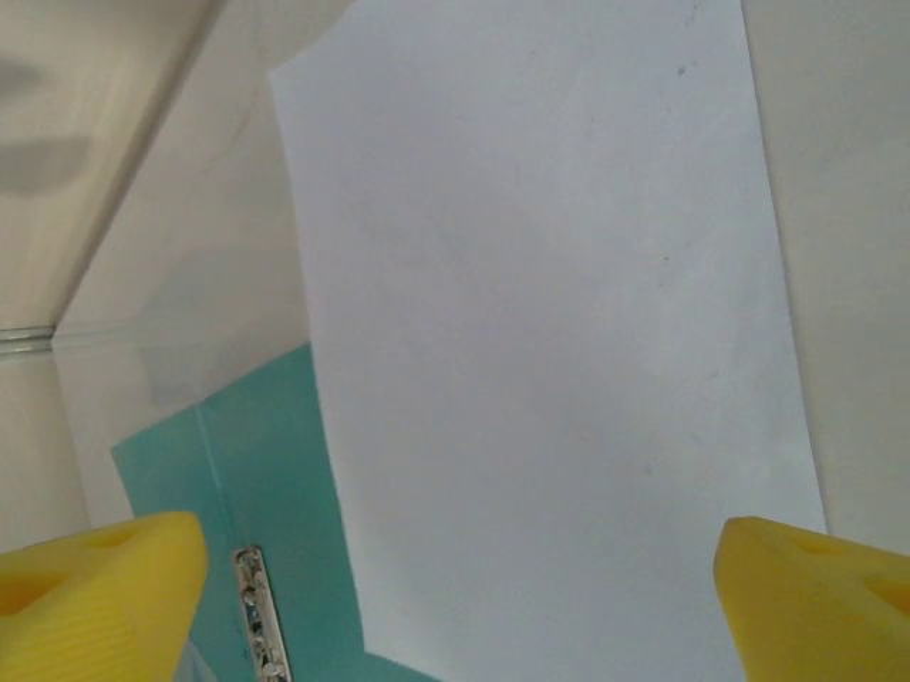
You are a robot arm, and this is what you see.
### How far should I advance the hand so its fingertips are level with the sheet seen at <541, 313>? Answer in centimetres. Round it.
11 centimetres forward.

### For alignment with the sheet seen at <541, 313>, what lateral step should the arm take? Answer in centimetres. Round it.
Should be 3 centimetres to the right.

